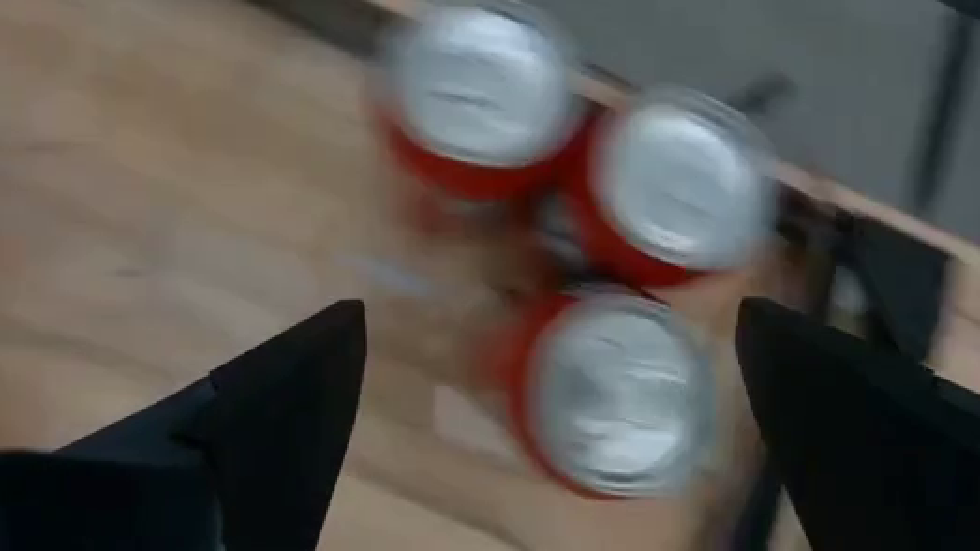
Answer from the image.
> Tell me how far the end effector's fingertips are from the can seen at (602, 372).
Roughly 7.3 centimetres.
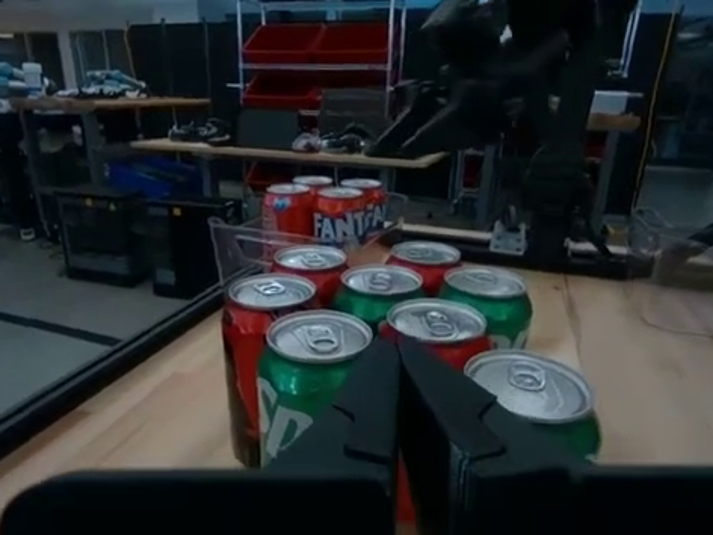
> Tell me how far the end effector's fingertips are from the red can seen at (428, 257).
Roughly 27.3 centimetres.
